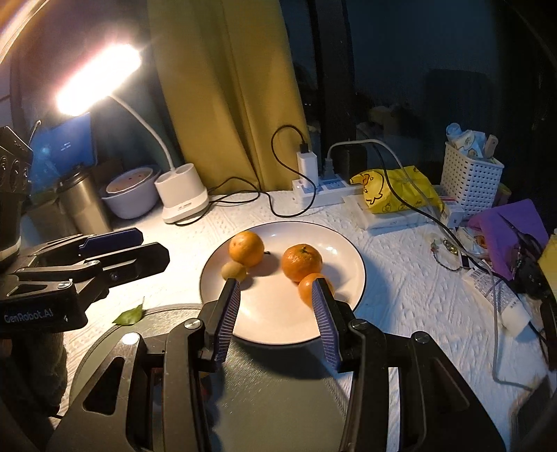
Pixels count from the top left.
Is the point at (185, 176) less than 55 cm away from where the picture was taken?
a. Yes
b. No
a.
